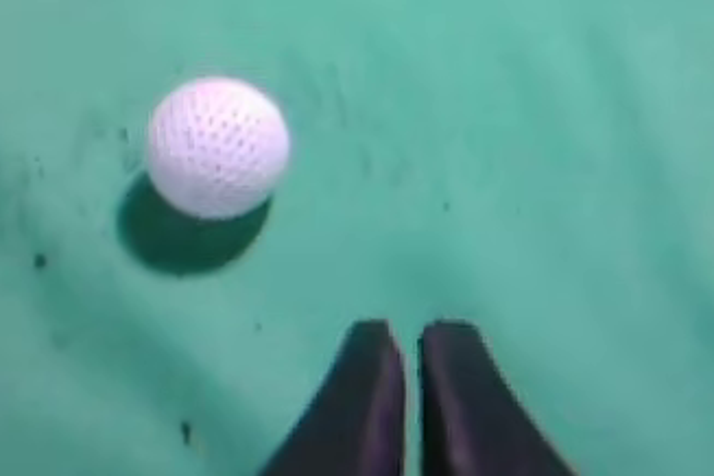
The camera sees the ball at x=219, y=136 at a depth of 28.2 centimeters.
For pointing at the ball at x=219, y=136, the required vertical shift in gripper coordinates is down.
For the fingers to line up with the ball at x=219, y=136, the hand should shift 4.5 centimeters to the left.
